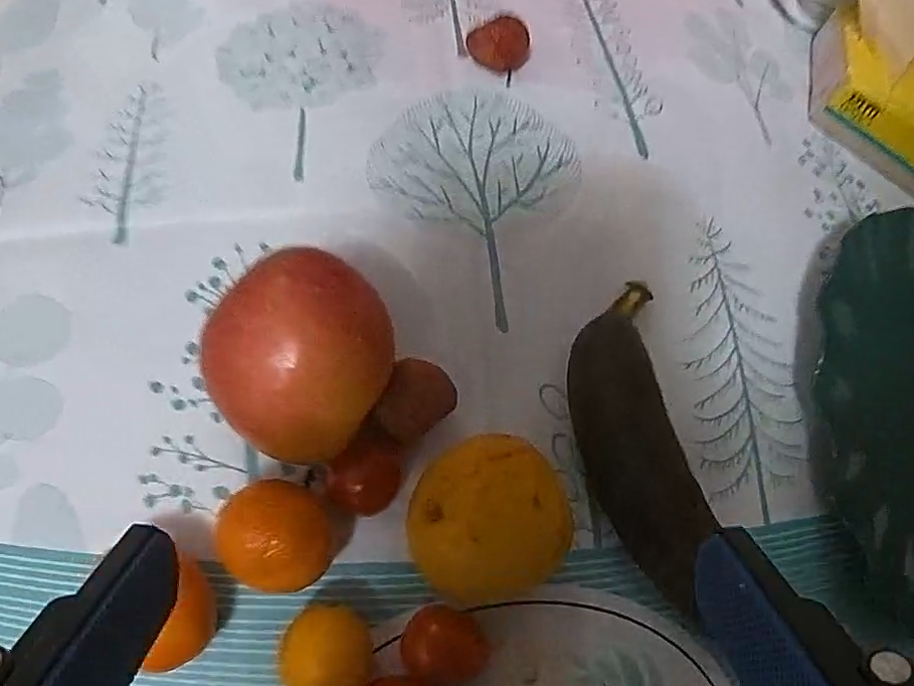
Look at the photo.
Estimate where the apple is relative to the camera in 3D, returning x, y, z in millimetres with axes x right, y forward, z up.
(-37, 175, 1)
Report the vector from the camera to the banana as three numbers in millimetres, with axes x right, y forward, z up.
(72, 210, -30)
